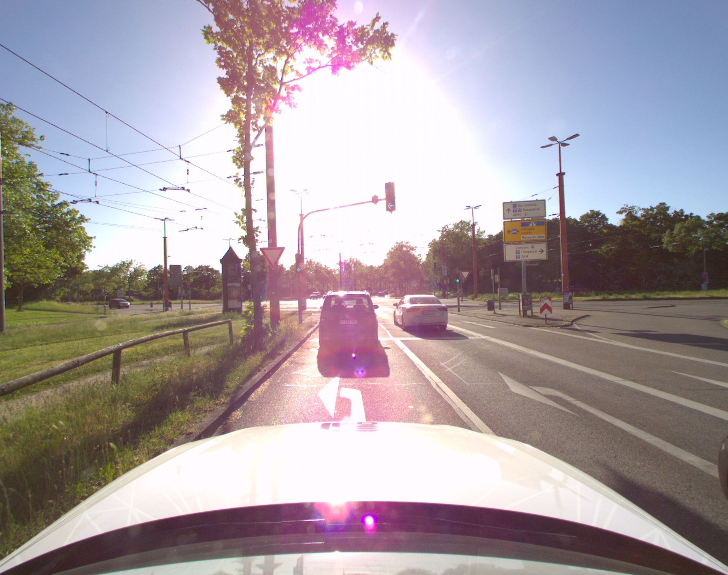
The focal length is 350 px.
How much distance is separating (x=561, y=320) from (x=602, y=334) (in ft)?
15.6

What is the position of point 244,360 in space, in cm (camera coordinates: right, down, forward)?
(-249, 148, 705)

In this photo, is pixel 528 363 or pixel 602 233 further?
pixel 602 233

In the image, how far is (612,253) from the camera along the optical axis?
65.4 m

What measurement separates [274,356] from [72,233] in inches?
987

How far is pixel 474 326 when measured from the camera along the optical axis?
15687 millimetres

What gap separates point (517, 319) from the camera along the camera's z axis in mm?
18154

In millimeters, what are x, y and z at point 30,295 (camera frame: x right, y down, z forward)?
(-48193, 1090, 47765)

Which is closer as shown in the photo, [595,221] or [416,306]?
[416,306]

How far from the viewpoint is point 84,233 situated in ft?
86.8

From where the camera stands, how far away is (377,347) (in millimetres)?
9832

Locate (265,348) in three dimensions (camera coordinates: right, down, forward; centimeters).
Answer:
(-258, 156, 888)

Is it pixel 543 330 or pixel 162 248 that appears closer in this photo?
pixel 543 330

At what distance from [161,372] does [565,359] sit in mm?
7879

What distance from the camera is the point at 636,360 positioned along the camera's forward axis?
25.6ft

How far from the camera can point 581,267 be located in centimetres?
5978

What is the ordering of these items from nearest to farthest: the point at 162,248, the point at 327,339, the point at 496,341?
the point at 327,339 < the point at 496,341 < the point at 162,248

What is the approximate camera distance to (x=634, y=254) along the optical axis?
61.4m

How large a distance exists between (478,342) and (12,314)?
49.3m

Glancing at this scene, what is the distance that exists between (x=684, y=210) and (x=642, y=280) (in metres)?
11.7

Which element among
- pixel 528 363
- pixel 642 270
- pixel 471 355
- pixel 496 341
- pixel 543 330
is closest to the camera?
pixel 528 363

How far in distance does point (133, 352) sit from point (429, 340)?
8455 mm

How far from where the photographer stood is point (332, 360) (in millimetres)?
8040
